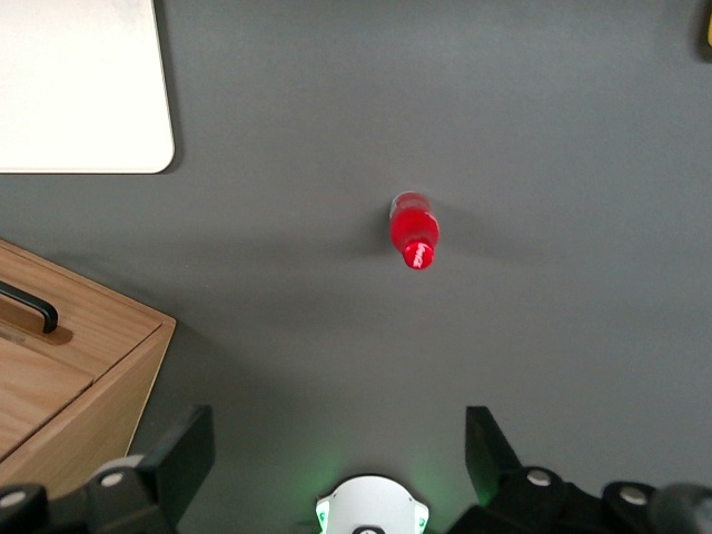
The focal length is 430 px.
### What's the range from the camera to the spot at pixel (671, 506)?
85 mm

### How far is the spot at pixel (111, 124) away from the spot at pixel (470, 286)?
517 mm

### Say how far the spot at pixel (261, 300) is from the spot at pixel (334, 313).
106 mm

